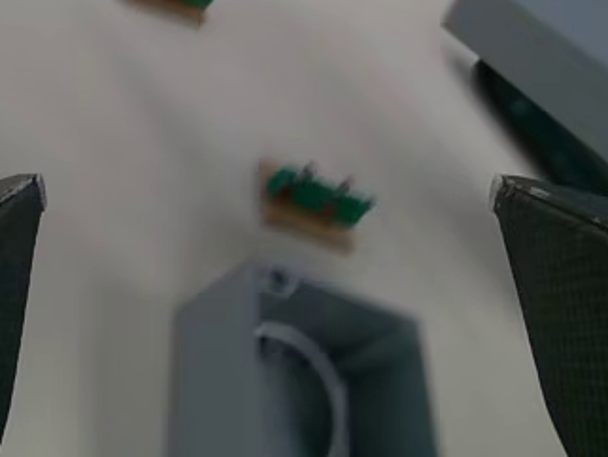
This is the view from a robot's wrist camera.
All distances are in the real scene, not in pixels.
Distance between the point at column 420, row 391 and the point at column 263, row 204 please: About 0.10m.
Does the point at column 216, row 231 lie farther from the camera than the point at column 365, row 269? No
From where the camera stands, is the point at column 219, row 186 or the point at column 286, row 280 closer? It looks like the point at column 286, row 280 is nearer.
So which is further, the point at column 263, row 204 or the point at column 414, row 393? The point at column 263, row 204 is more distant.
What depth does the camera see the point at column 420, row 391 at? About 0.25m.
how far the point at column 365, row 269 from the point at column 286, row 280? About 0.10m, straight-line.
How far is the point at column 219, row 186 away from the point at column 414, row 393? About 0.11m apart.
